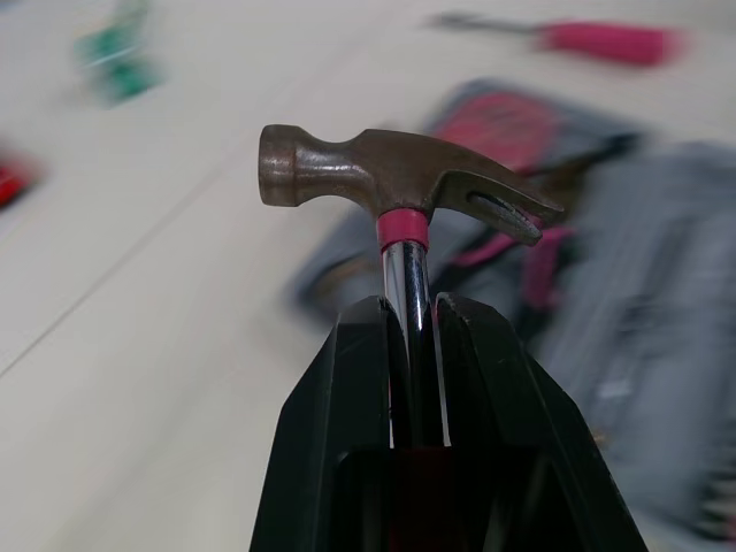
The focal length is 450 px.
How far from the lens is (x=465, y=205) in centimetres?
12.4

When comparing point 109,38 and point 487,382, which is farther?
point 109,38

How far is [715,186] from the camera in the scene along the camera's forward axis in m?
0.239

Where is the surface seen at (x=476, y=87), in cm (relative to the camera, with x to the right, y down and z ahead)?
(7.7, -13.6, 32.4)

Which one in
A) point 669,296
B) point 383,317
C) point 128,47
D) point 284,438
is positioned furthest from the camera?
point 128,47

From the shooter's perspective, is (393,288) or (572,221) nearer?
(393,288)

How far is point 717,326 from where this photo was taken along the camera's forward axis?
0.662ft

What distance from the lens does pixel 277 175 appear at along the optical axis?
113mm

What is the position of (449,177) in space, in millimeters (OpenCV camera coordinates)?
(21, -26, 119)

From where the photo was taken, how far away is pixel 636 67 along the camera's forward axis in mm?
320

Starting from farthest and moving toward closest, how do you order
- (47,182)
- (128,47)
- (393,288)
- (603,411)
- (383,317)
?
(128,47) → (47,182) → (603,411) → (393,288) → (383,317)

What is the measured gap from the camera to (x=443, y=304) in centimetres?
9.5

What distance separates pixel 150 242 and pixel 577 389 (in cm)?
25.1

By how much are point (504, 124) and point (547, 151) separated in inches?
1.24

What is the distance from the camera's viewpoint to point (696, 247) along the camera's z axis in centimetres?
22.1

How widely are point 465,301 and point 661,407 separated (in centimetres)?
15.1

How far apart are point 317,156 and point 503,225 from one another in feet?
0.176

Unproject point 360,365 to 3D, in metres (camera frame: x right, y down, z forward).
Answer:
(-0.001, 0.013, 0.067)

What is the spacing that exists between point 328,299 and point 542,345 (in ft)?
0.336

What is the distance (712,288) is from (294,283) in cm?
19.9

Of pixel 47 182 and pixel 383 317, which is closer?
pixel 383 317

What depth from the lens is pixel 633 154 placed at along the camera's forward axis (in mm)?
256

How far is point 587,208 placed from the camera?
0.237 m
